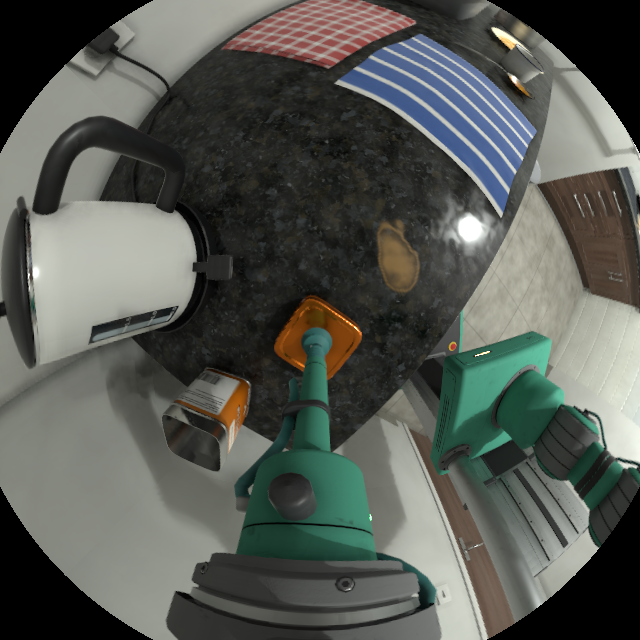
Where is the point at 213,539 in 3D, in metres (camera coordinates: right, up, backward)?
(-0.221, -0.456, -0.245)

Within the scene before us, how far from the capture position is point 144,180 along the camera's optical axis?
20.6 centimetres

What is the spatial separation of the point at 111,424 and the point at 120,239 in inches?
19.41

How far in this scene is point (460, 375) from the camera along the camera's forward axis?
320 mm

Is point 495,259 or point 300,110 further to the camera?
point 495,259

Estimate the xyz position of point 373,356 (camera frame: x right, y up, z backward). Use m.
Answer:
(0.068, -0.046, -0.269)

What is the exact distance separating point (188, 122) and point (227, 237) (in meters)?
0.218

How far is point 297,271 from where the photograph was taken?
0.799ft

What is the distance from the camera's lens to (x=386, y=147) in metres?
0.201

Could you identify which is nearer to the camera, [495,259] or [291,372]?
[291,372]

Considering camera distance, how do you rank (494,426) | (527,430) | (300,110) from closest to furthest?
(300,110) < (527,430) < (494,426)

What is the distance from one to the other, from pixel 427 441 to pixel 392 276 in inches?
65.43

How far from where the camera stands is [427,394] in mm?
702

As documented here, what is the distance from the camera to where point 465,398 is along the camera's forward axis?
0.325 meters

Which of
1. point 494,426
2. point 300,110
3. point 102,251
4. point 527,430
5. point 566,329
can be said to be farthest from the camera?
point 566,329

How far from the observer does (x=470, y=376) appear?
1.025 ft

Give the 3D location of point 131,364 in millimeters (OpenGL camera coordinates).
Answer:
(-571, -135, -475)

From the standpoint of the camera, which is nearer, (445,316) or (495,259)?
(445,316)

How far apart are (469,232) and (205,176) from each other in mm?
353

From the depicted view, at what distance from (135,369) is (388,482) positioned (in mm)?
1050

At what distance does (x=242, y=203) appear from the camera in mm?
223

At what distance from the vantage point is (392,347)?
0.871 feet

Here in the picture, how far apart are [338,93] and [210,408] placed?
427mm
